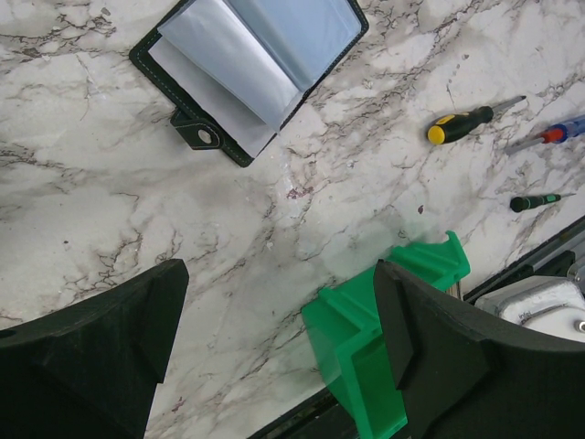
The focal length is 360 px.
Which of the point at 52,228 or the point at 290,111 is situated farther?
the point at 290,111

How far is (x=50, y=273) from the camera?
231mm

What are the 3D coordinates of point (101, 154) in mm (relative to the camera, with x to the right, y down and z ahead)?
(-124, -45, 228)

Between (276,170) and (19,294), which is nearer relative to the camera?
(19,294)

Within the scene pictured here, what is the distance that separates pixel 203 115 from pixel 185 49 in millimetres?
42

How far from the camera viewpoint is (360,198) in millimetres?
333

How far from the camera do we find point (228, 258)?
286mm

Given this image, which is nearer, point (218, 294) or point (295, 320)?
point (218, 294)

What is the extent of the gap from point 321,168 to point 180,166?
4.58 inches

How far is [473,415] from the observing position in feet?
0.230

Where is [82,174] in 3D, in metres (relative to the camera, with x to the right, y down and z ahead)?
(-0.135, -0.032, 0.226)

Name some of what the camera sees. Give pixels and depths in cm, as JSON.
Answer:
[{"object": "card holder", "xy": [248, 64], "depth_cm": 25.0}]

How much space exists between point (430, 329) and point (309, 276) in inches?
9.36

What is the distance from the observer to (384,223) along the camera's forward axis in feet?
1.164

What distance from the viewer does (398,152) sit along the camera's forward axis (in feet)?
1.119

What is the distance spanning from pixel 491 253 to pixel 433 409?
0.421 metres

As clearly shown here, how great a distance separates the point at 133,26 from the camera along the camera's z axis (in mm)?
220

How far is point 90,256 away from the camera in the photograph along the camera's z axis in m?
0.239
